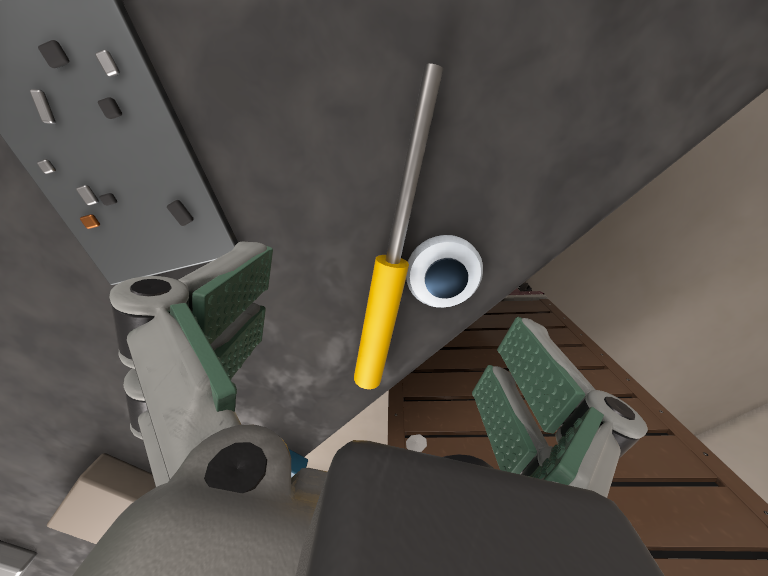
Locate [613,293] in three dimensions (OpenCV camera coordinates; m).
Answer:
(0.855, 0.020, 1.040)

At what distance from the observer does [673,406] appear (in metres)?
1.278

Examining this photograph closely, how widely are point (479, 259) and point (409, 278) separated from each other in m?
0.060

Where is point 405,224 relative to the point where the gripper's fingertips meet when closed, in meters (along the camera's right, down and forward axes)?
(0.016, -0.067, 0.076)

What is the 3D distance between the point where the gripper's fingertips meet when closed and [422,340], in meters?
0.154

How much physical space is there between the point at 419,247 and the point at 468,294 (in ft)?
0.199

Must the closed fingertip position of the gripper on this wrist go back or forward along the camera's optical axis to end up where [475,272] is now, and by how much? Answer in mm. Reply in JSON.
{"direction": "forward", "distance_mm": 100}

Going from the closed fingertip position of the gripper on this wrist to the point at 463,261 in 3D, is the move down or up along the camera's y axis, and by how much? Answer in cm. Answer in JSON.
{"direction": "up", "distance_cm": 4.1}

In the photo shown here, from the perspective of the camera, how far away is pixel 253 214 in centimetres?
23.0

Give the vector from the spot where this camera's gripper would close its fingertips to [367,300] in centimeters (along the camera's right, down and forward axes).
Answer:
(-1.6, -0.8, 12.7)

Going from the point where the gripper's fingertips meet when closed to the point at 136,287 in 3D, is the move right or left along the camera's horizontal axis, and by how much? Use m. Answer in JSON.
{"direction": "left", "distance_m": 0.062}

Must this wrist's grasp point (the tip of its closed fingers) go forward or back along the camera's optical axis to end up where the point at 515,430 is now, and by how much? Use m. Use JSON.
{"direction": "back", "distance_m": 0.024}

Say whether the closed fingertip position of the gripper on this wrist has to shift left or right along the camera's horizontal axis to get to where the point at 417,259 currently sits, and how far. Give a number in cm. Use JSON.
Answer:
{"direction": "right", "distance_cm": 2.8}

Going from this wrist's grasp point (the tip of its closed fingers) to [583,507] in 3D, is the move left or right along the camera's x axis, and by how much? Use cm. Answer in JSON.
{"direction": "right", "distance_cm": 1.9}

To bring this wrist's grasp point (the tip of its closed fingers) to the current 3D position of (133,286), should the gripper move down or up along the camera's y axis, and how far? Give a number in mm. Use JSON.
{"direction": "up", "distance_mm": 20}

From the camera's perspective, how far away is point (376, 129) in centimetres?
20.1

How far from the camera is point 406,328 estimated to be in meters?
0.274

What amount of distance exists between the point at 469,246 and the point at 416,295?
0.199ft

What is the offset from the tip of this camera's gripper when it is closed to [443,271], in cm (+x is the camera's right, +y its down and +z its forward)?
(4.8, -3.3, 9.2)

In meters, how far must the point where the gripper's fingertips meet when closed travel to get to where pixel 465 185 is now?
0.142
